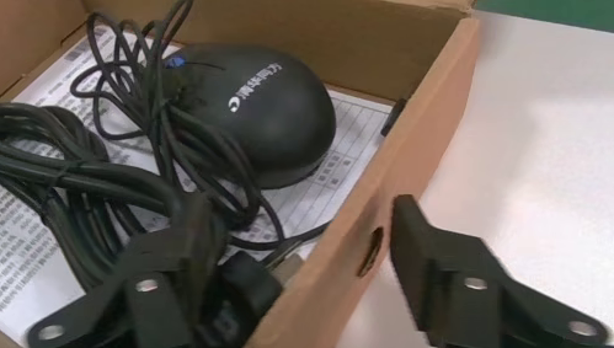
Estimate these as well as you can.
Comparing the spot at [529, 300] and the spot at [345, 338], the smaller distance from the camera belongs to the spot at [529, 300].
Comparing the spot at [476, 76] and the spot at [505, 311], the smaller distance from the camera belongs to the spot at [505, 311].
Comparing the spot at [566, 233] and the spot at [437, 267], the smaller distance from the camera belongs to the spot at [437, 267].
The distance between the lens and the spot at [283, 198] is 23.5 centimetres.
